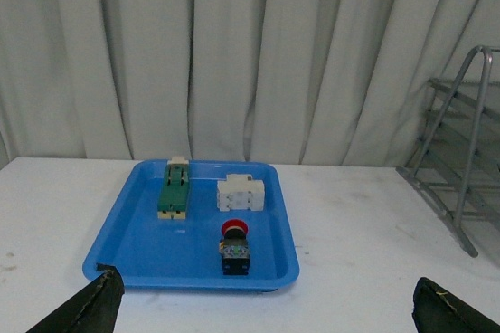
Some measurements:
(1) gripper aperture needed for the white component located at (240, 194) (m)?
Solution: 0.073 m
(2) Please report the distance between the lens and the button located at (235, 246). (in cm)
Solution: 46.0 cm
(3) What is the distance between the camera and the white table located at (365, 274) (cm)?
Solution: 47.9 cm
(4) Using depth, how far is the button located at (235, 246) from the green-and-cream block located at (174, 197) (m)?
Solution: 0.149 m
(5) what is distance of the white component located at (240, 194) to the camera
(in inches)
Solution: 22.4 in
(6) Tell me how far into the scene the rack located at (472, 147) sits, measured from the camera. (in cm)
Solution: 50.8 cm
